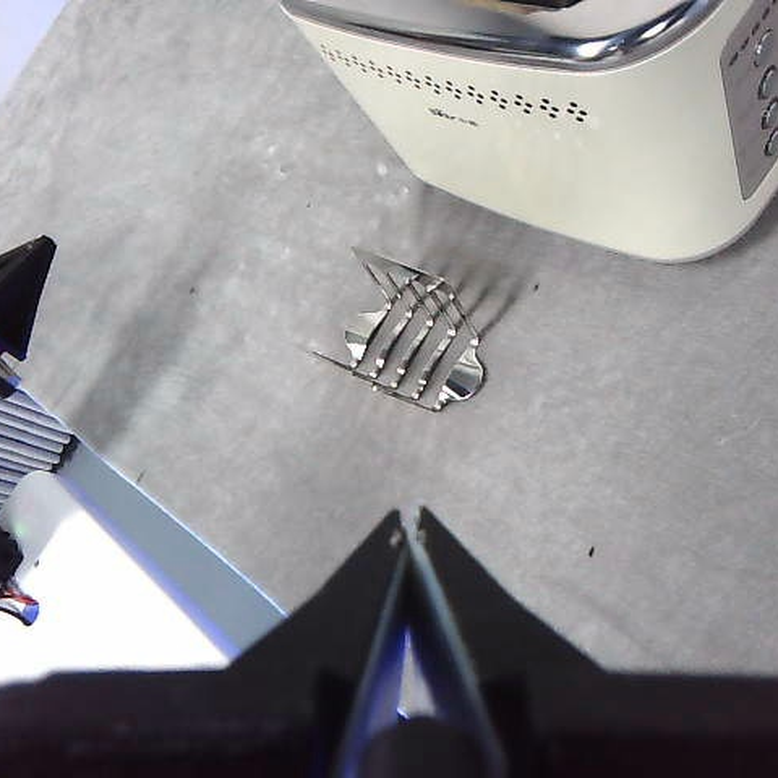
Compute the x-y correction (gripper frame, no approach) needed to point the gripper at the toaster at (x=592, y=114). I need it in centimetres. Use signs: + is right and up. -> [7.5, 6.7]
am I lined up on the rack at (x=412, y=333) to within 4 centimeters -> no
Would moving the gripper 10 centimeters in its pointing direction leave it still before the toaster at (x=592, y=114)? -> yes
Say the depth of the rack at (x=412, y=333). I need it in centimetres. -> 48.4
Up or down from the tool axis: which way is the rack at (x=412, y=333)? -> down
